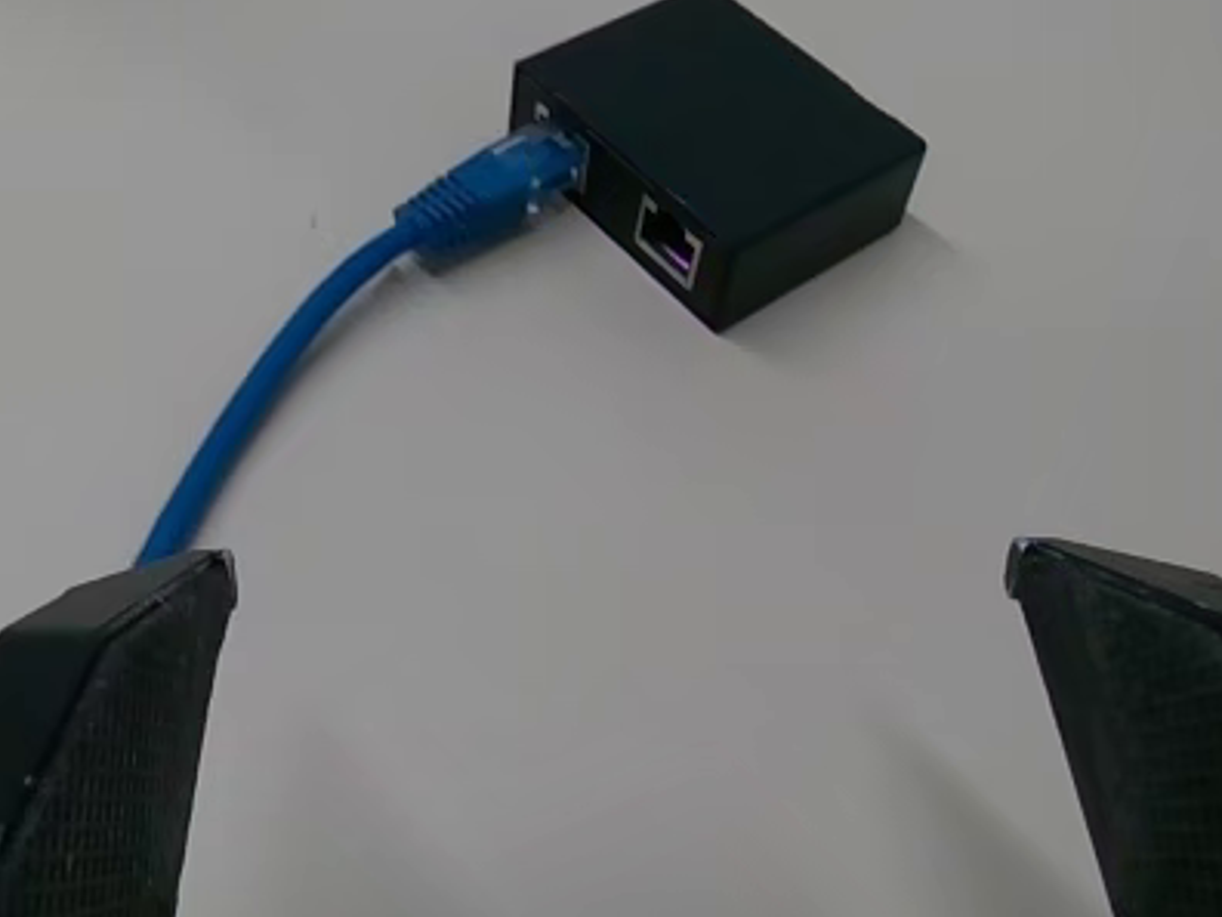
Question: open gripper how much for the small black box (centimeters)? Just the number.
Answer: 5.5

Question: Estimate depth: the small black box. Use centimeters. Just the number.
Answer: 18.5

